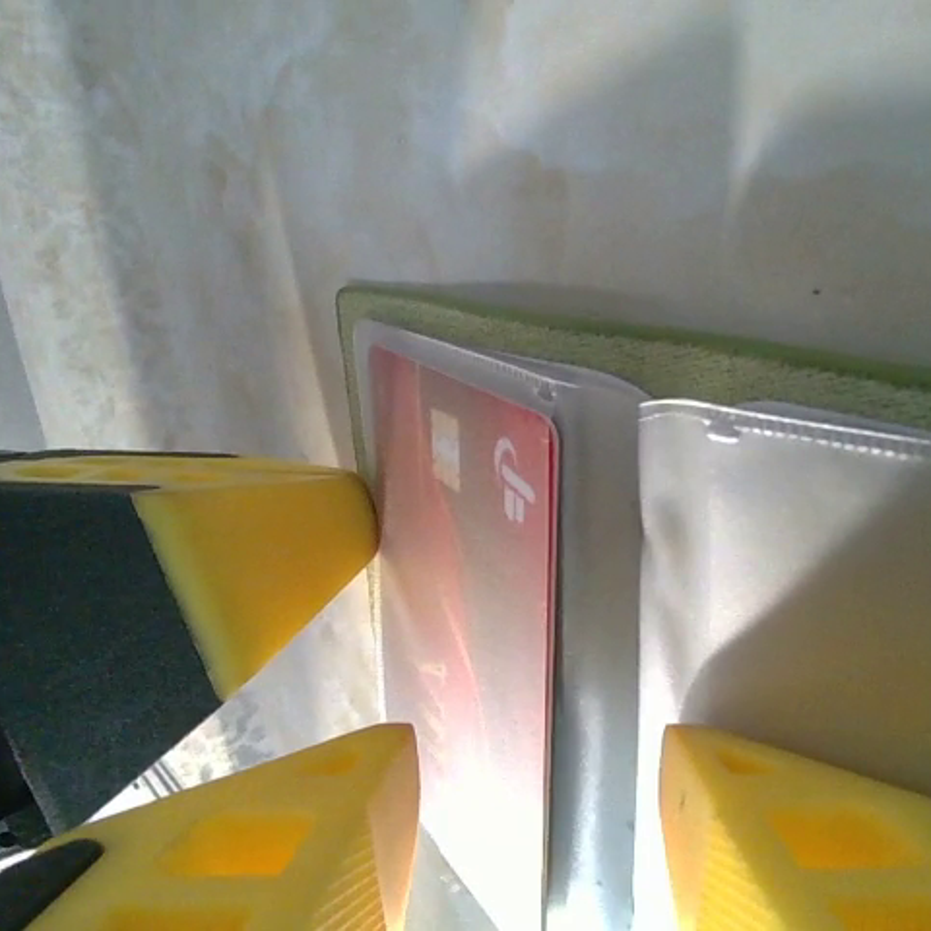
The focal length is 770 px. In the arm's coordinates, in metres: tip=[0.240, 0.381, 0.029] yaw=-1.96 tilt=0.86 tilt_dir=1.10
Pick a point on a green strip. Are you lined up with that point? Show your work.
Green strip: at (794, 369)
Spot straight below the gripper: (614, 719)
Error right in the image ~ 0.017 m
Error up in the image ~ 0.049 m
Image right, in the arm's axes = (cos(yaw), sin(yaw)) = (cos(-1.96), sin(-1.96)) = (-0.379, -0.925)
Image up, in the arm's axes = (-sin(yaw), cos(yaw)) = (0.925, -0.379)
Move = error right * image right + error up * image up = 0.017 * (-0.379, -0.925) + 0.049 * (0.925, -0.379) = (0.039, -0.034) m
Goal = tip + move = (0.240, 0.381) + (0.039, -0.034) = (0.279, 0.347) m
Distance to move = sqrt(0.039**2 + (-0.034)**2) = 0.052 m
Lined up (within 0.02 m)? 0.052 >= 0.02, so no
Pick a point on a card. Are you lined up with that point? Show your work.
Card: at (483, 563)
Spot straight below the gripper: (614, 719)
Error right in the image ~ -0.023 m
Error up in the image ~ 0.014 m
Image right, in the arm's axes = (cos(yaw), sin(yaw)) = (cos(-1.96), sin(-1.96)) = (-0.379, -0.925)
Image up, in the arm's axes = (-sin(yaw), cos(yaw)) = (0.925, -0.379)
Move = error right * image right + error up * image up = -0.023 * (-0.379, -0.925) + 0.014 * (0.925, -0.379) = (0.022, 0.016) m
Goal = tip + move = (0.240, 0.381) + (0.022, 0.016) = (0.262, 0.397) m
Distance to move = sqrt(0.022**2 + 0.016**2) = 0.027 m
Lined up (within 0.02 m)? 0.027 >= 0.02, so no
